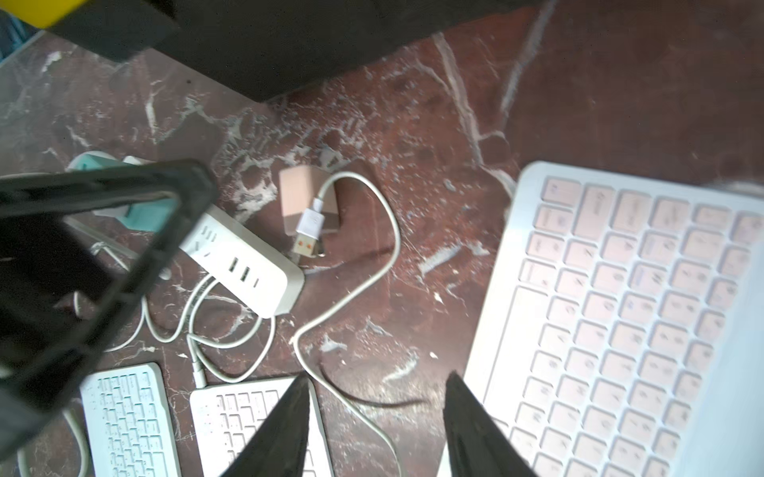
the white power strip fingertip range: 16.5 cm
